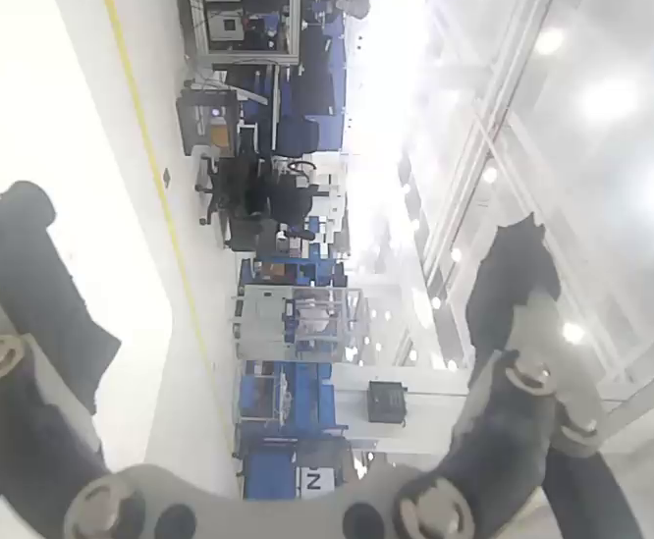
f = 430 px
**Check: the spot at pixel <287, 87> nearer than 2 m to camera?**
No

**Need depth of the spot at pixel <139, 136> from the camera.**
Approx. 2.37 m

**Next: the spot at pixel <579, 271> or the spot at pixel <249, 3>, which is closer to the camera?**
The spot at pixel <249, 3>

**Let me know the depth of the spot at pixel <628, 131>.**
Approx. 4.11 m

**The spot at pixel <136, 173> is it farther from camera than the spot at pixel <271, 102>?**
No

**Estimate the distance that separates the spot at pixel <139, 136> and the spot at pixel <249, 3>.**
Approx. 1.47 m

